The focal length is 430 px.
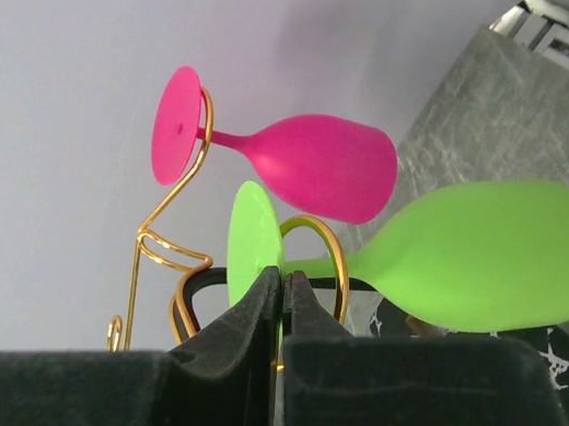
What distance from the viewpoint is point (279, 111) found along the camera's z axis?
1.395 ft

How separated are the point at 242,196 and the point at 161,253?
0.33 meters

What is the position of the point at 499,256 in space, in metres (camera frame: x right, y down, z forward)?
(0.100, 0.020, 0.194)

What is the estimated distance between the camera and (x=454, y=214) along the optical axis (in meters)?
0.20

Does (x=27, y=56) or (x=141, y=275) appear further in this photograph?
(x=141, y=275)

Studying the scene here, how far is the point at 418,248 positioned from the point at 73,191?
32.6 cm

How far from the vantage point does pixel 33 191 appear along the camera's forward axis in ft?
1.26

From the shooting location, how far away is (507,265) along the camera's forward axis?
0.19 metres

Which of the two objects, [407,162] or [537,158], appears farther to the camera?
[407,162]

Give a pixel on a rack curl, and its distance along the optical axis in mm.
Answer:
(169,200), 284 mm

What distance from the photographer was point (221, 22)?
0.35 m

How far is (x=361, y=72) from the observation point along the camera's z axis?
1.404 feet

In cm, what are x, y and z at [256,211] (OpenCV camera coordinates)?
(-1.1, -0.1, 17.3)

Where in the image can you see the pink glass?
(316, 167)

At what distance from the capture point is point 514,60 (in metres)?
0.41

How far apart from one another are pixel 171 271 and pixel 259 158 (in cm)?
25.5

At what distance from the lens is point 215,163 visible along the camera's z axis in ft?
1.43

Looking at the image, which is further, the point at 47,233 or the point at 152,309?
the point at 152,309
